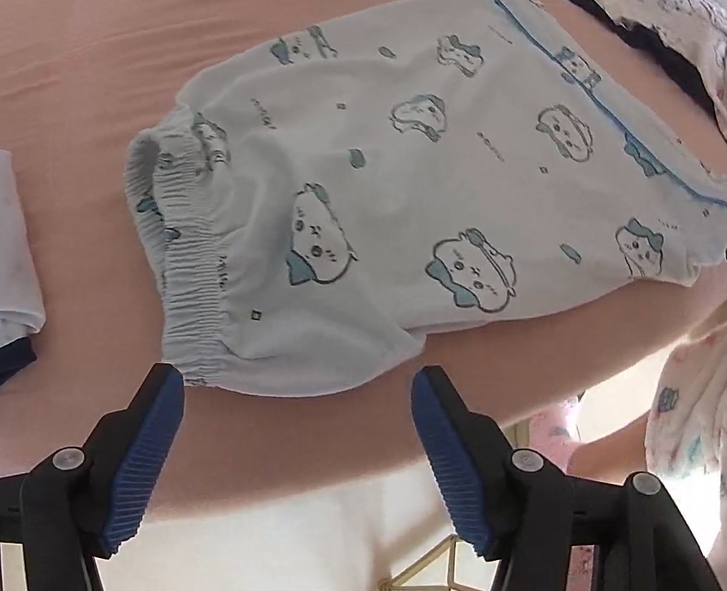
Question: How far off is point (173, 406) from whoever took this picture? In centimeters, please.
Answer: 9.1 centimeters, roughly.

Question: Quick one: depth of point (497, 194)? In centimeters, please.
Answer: Close to 19.4 centimeters.

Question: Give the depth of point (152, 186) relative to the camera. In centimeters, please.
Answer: 16.9 centimeters.

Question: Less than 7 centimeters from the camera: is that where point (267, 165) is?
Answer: No

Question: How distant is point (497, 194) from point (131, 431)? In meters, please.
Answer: It comes to 0.177 meters.

